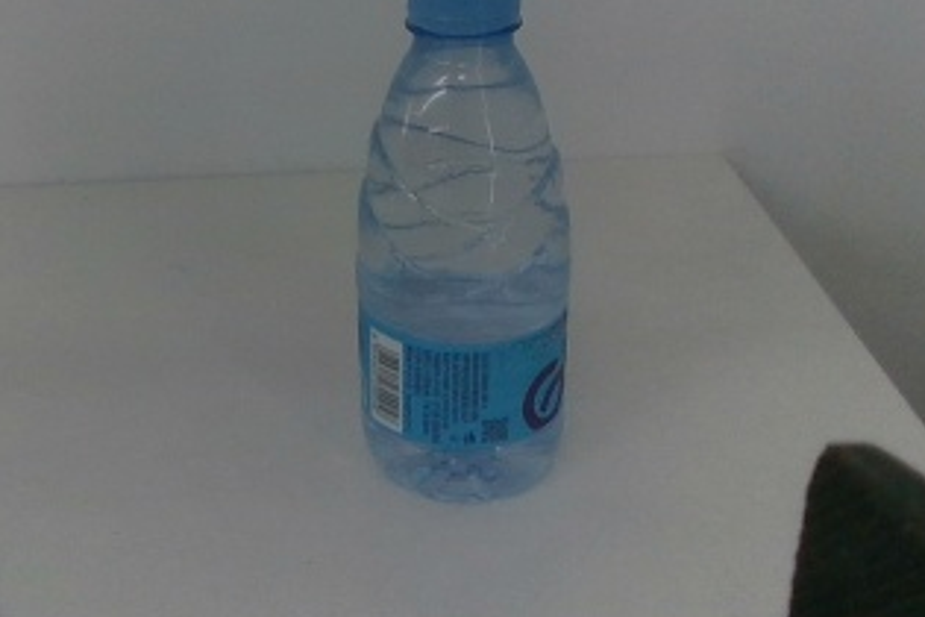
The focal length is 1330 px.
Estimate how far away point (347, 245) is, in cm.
59.1
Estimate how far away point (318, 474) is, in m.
0.445
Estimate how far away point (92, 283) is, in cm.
56.6
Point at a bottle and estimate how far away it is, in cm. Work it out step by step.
Position in the image: (462, 248)
Edge pixels: (359, 230), (568, 230)
Size in the image = 568 - 359 = 209 px
Physical size ≈ 6.4 cm
Distance from the camera = focal length · physical size / size in the image = 1330 · 6.4 / 209 = 40.7 cm
